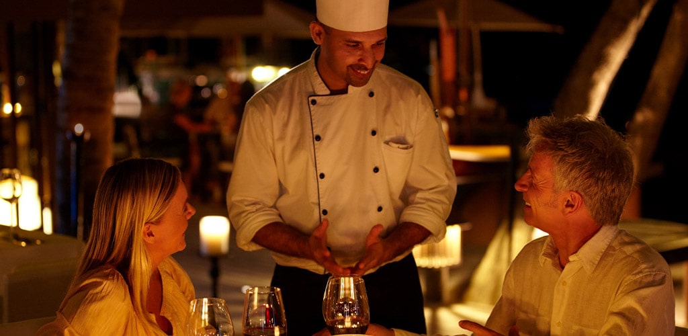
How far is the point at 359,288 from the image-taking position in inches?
85.6

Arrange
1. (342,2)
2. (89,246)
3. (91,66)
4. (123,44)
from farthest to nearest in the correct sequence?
(123,44)
(91,66)
(342,2)
(89,246)

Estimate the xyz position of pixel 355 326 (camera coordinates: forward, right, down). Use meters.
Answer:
(2.20, 0.03, 0.38)

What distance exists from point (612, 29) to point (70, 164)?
3810 mm

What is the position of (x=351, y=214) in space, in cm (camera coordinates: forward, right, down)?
(321, 3, 17)

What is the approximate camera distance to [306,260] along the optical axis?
10.4 feet

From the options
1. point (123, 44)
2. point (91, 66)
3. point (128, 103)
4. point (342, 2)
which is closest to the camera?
point (342, 2)

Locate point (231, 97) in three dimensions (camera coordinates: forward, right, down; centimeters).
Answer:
(1234, -154, -96)

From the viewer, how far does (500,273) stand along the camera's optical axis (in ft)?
21.8

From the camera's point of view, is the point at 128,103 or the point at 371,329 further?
the point at 128,103

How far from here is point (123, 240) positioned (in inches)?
90.1

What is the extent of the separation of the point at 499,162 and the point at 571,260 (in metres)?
7.17

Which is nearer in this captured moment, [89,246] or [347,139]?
[89,246]

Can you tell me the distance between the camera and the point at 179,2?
6637 mm

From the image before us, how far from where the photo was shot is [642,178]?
7.17m

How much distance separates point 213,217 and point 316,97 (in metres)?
2.43

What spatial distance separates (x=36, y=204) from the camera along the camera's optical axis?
5605 mm

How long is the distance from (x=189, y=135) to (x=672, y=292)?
30.0ft

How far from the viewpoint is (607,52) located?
6.45 meters

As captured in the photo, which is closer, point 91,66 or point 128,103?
point 91,66

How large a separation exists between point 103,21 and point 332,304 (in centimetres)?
378

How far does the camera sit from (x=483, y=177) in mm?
8797

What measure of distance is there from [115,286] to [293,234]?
38.1 inches
